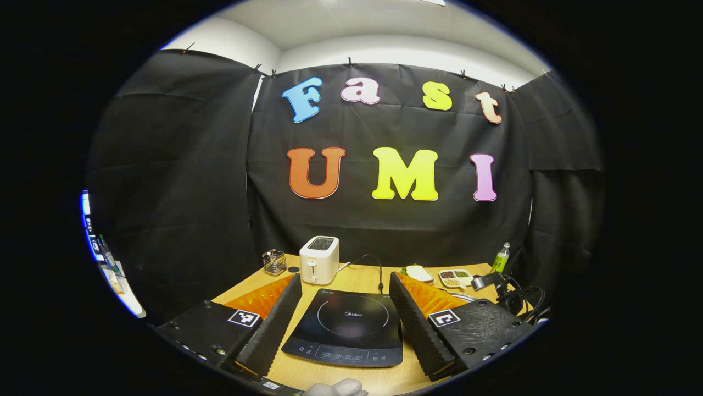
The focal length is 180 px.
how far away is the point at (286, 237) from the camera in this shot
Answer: Estimated at 97.4cm.
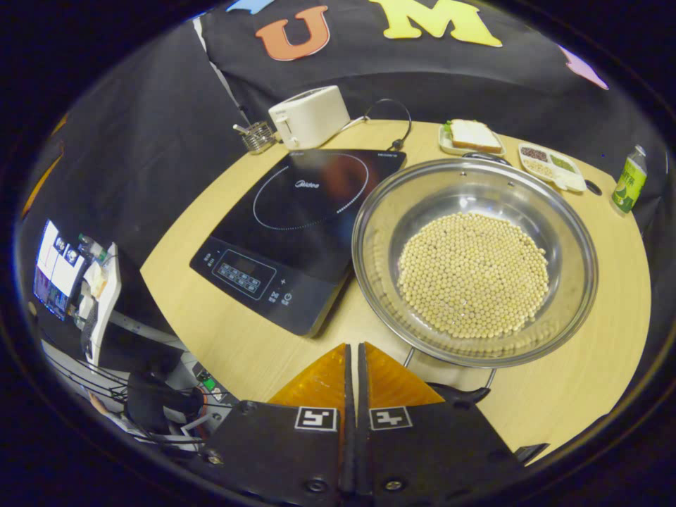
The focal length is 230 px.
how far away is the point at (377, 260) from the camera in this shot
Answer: Estimated at 23.4cm.
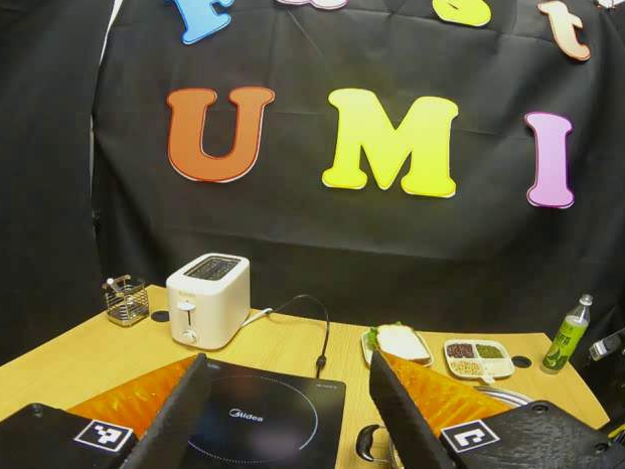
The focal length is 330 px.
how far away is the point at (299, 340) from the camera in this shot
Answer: Estimated at 71.4cm.
